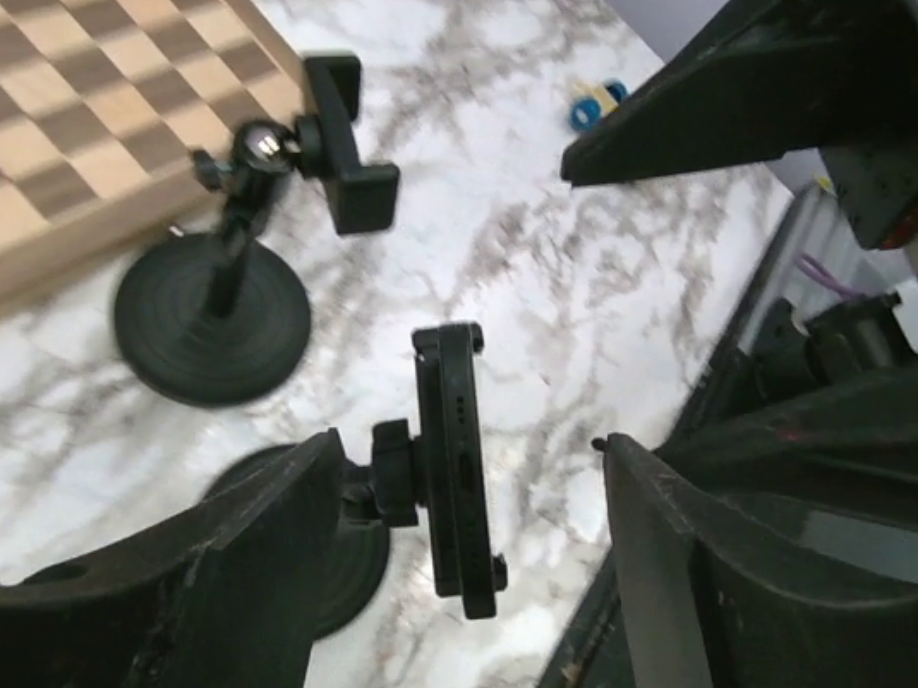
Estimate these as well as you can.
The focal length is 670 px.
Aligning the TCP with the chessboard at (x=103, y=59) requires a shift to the left.
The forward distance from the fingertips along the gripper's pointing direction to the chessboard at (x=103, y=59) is 0.322 m.
